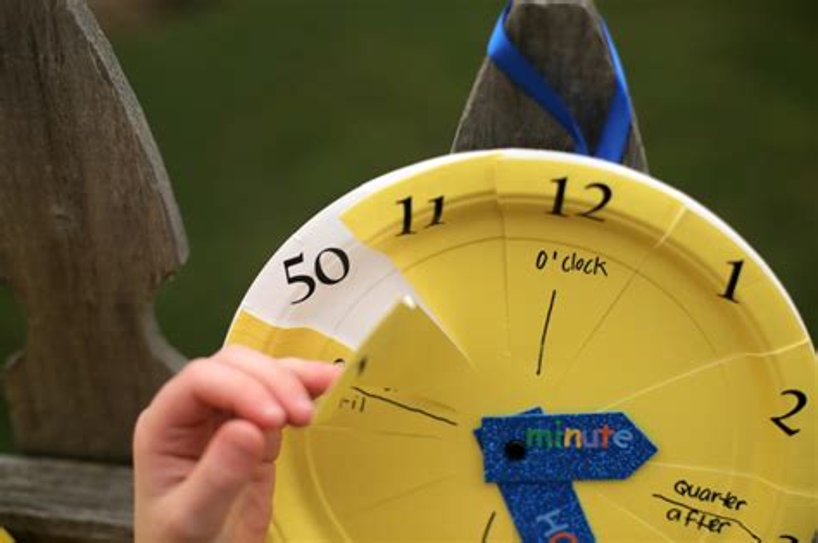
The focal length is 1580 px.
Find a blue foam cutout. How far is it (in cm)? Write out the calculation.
Position in the image: (563, 447)
Endpoints: (484, 449), (654, 447)
Apparent span = √((654 − 484)² + (449 − 447)²) = 170 px
Real span ≈ 6.8 cm
Depth = focal length × real span / apparent span = 1580 × 6.8 / 170 = 63.2 cm
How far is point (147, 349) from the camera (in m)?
0.74
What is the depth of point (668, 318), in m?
0.61
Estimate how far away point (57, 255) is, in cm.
72.1
